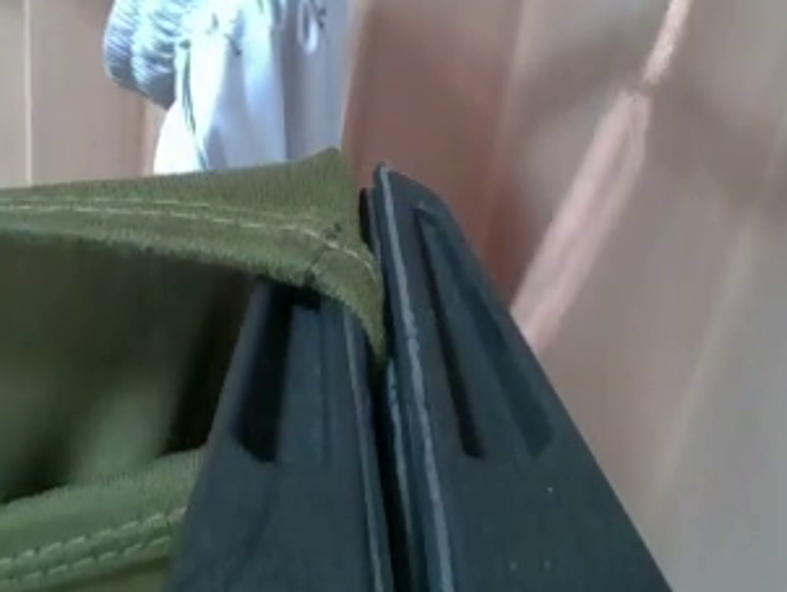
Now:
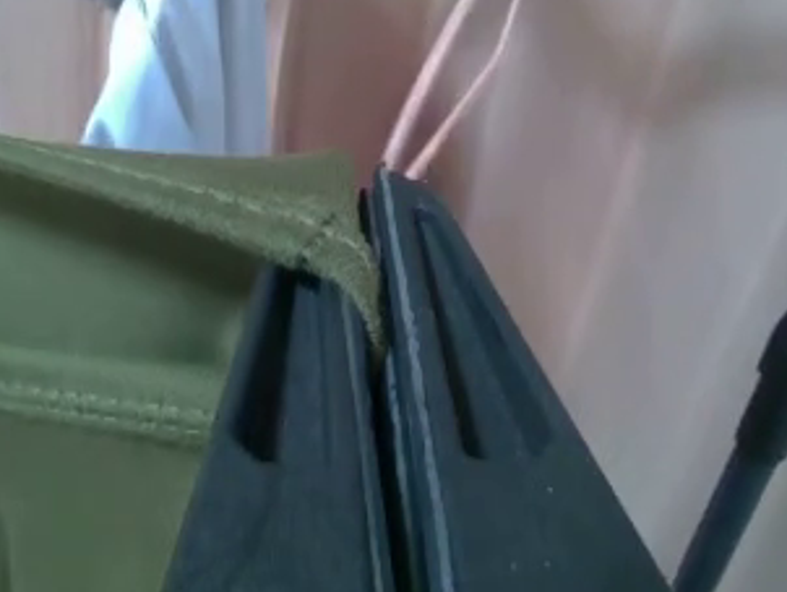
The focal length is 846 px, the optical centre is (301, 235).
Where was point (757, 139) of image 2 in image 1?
out of view
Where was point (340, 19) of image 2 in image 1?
[409, 96]
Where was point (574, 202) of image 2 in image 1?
[679, 305]
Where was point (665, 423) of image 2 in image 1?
out of view
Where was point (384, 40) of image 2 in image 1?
[458, 120]
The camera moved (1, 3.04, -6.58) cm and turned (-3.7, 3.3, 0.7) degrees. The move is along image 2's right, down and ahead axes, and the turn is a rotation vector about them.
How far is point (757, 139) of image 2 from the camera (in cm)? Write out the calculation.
In image 1: out of view, so can't triangulate
Depth ≈ 53.4 cm
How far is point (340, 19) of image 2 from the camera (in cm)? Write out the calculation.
In image 1: (409, 96)
Lens distortion: small
With the camera's turn undone = (409, 96) rotated by (3.7, -3.3, -0.7) degrees = (359, 39)
Disparity in y = 39 - 19 = 20 px
Pixels from centre = 39 - 235 = -196 px
Depth = (focal length * move down - pixels from centre * move ahead) / disparity = (846 * 3.04 - (-196) * (-6.58)) / 20 = (2571.84 - 1289.68) / 20 = 1282.16 / 20 = 64.1 cm
